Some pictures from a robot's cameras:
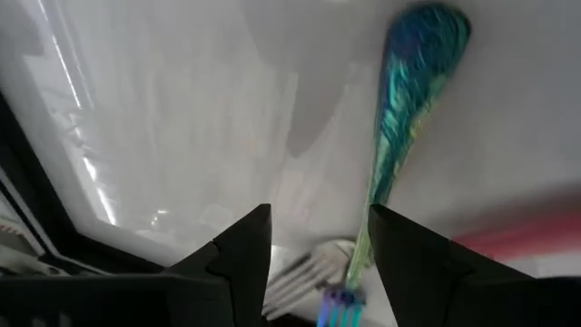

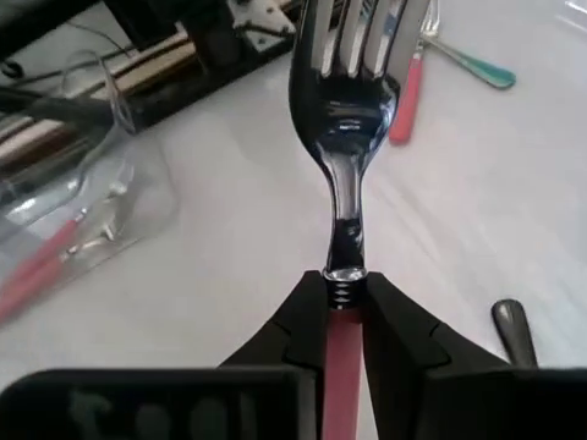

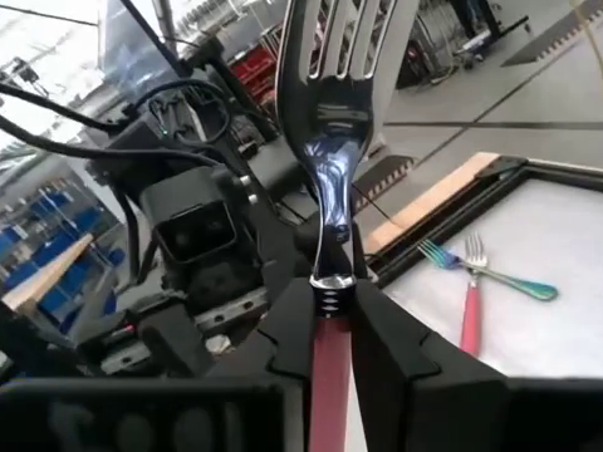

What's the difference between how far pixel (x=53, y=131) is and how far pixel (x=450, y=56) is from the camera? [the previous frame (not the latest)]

118 millimeters

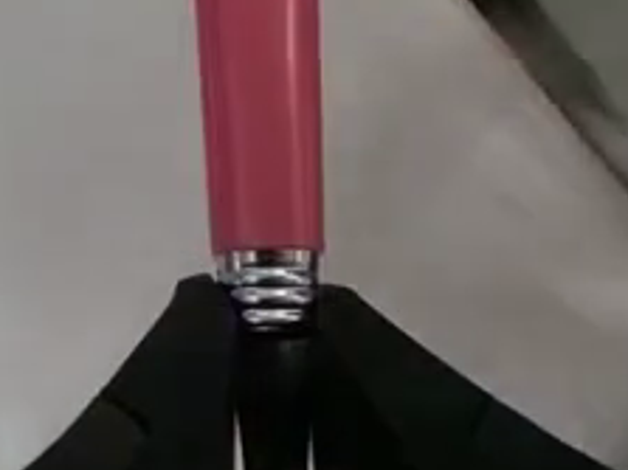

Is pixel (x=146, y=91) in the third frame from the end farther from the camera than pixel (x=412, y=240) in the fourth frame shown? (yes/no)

yes

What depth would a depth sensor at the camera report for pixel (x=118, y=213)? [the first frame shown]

240 millimeters

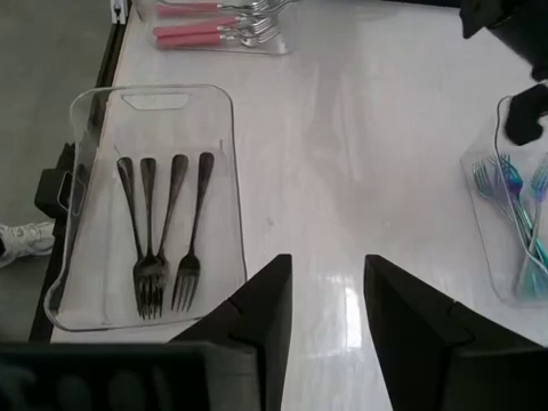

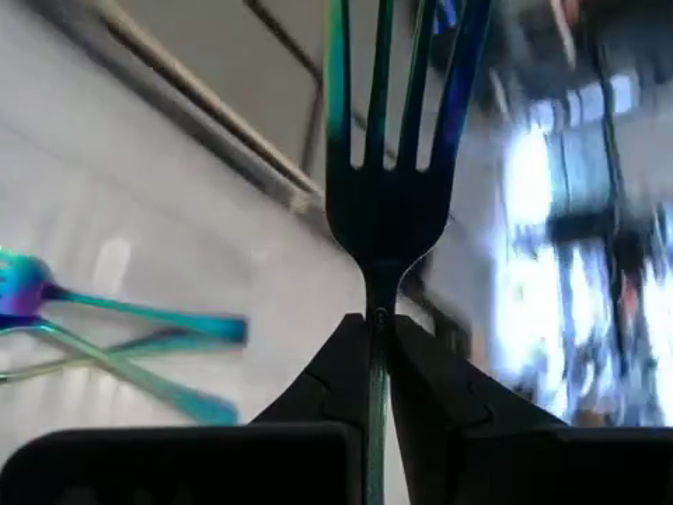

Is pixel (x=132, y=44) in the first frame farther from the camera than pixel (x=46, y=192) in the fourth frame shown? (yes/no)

no

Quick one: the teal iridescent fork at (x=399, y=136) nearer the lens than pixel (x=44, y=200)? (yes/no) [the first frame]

yes

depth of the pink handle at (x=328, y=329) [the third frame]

100 millimeters

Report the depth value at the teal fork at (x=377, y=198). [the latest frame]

99 millimeters

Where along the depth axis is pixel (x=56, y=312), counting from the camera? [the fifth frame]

412 millimeters

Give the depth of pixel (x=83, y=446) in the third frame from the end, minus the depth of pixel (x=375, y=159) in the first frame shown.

-47 millimeters

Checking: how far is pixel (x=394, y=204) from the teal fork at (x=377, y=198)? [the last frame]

4 millimeters

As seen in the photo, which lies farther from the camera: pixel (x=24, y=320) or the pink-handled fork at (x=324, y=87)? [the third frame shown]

pixel (x=24, y=320)

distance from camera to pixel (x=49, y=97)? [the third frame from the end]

313 millimeters

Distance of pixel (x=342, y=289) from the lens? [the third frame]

99 millimeters

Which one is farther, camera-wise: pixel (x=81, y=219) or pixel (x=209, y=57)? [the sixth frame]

pixel (x=209, y=57)

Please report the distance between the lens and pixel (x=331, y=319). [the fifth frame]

422 millimeters

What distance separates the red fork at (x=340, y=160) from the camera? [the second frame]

104 millimeters

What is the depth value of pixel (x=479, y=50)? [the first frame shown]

83 millimeters

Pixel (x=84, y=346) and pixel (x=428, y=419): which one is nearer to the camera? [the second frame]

pixel (x=428, y=419)

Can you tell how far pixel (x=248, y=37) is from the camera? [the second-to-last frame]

595 millimeters

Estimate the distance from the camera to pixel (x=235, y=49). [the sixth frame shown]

449 millimeters

